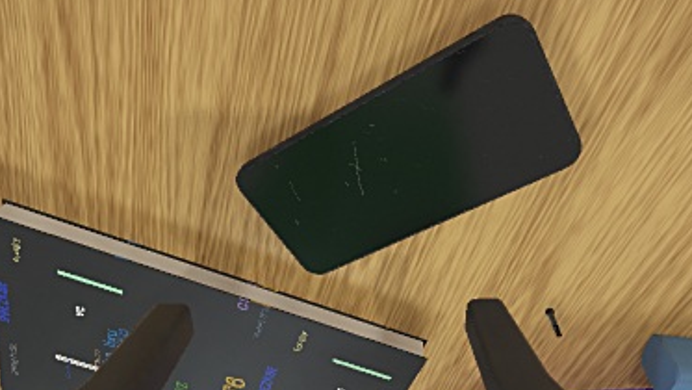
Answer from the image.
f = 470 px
Guess how far the book @ (236, 372) is from the lens. Use cm. Roughly is fine. About 28 cm.
Ranking the phone @ (416, 149) and the spot at pixel (266, 383) by distance from the camera, which comes out farther? The spot at pixel (266, 383).
Range to the spot at pixel (127, 175) in cm? Roughly is fine. About 24 cm.
Estimate depth: the spot at pixel (414, 370). Use cm. Roughly is fine. About 26 cm.
When you look at this picture and think about how far things are from the camera, which would you say is nearer, the spot at pixel (481, 205) or the spot at pixel (431, 312)? The spot at pixel (481, 205).
Q: distance between the book @ (236, 372) and the spot at pixel (110, 244) in cm? Roughly is fine. About 10 cm.
